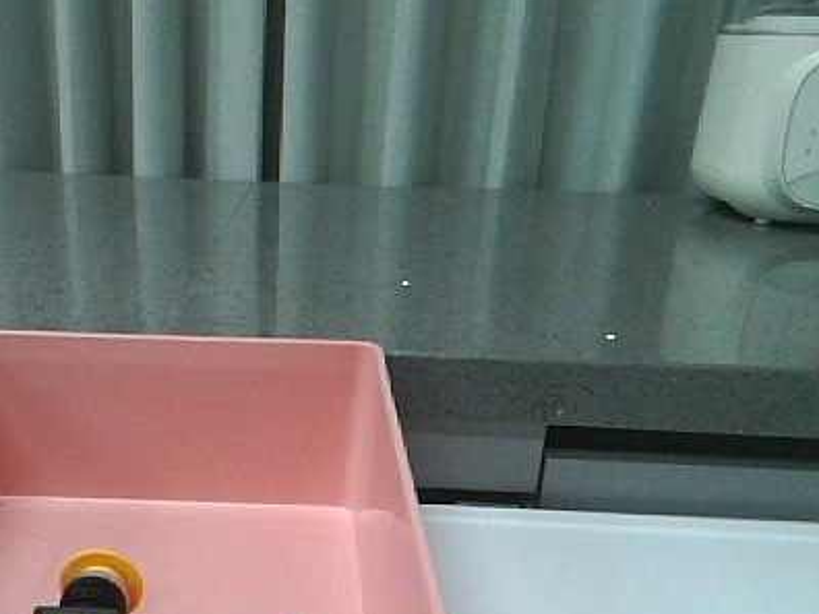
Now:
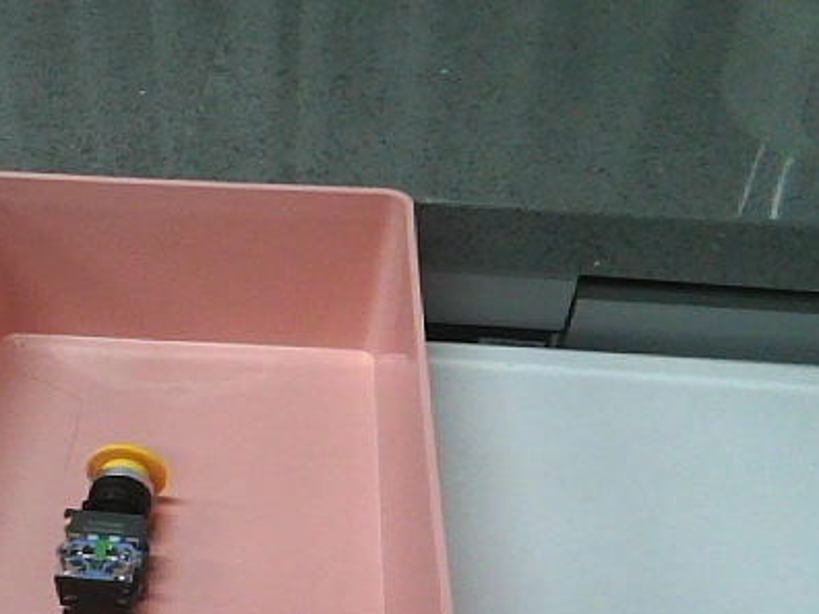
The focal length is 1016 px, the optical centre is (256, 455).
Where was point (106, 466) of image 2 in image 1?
[81, 572]
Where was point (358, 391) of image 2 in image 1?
[339, 540]
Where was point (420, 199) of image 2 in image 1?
[390, 352]
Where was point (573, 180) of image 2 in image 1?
[530, 344]
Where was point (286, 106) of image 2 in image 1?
[262, 301]
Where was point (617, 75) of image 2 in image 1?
[561, 286]
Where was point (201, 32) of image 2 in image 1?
[185, 260]
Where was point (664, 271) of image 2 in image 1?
[626, 421]
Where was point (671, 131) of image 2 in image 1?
[615, 316]
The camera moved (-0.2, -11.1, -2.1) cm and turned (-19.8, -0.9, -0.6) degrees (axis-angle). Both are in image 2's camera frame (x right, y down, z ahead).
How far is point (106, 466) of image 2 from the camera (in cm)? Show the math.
Same point in image 1: (81, 572)
Lens distortion: small
Corrected for the turn = (81, 572) rotated by (19.8, 0.9, 0.6) degrees = (95, 214)
Disparity in y = 214 - 466 = -252 px
Pixels from centre = 214 - 455 = -241 px
Depth = (focal length * move down - pixels from centre * move ahead) / disparity = (1016 * (-11.1) - (-241) * (-2.1)) / (-252) = (-11277.6 - 506.1) / (-252) = -11783.7 / (-252) = 46.8 cm
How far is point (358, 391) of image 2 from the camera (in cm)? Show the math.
Same point in image 1: (339, 540)
Lens distortion: small
Corrected for the turn = (339, 540) rotated by (19.8, 0.9, 0.6) degrees = (359, 183)
Disparity in y = 183 - 391 = -208 px
Pixels from centre = 183 - 455 = -272 px
Depth = (focal length * move down - pixels from centre * move ahead) / disparity = (1016 * (-11.1) - (-272) * (-2.1)) / (-208) = (-11277.6 - 571.2) / (-208) = -11848.8 / (-208) = 57.0 cm
